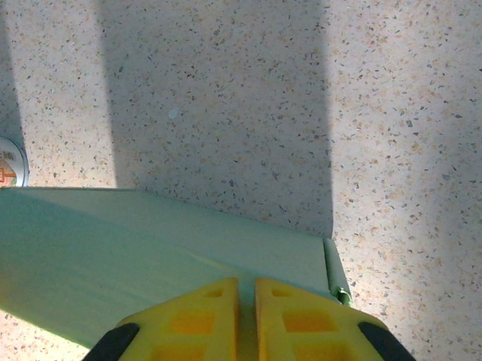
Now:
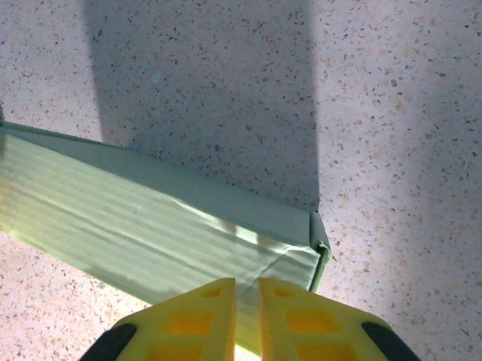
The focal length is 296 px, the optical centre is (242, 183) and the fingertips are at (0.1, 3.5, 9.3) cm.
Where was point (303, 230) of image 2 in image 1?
[320, 273]
